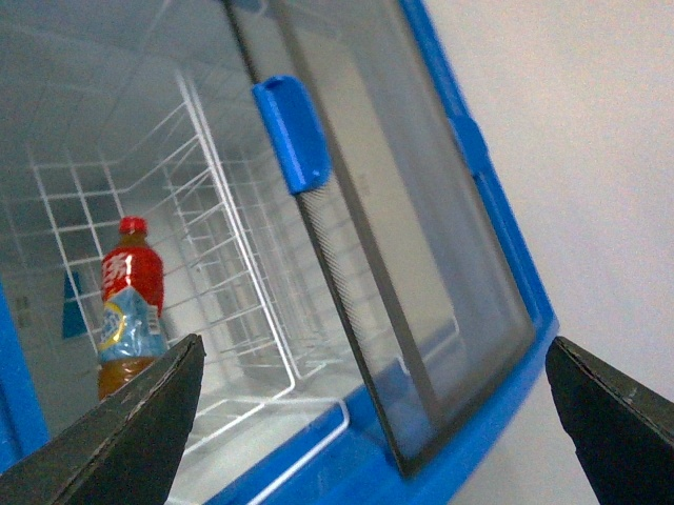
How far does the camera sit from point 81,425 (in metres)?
0.069

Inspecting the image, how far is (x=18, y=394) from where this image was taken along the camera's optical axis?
216 millimetres

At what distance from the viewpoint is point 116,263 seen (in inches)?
16.87

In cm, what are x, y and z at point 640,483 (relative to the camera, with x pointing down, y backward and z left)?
(3.9, -7.2, -5.3)

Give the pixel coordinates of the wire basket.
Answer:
(238,285)

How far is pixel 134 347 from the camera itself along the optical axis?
0.390 meters

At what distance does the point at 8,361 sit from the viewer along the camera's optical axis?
219 millimetres

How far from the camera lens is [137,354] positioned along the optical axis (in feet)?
1.268

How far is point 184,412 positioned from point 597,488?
8.6 centimetres

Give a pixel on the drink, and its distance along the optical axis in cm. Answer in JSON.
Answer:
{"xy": [127, 315], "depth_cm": 40.5}

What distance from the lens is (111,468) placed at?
0.217ft

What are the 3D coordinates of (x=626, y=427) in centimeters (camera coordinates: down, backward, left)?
(3.1, -7.5, -5.2)

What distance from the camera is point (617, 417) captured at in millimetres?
76
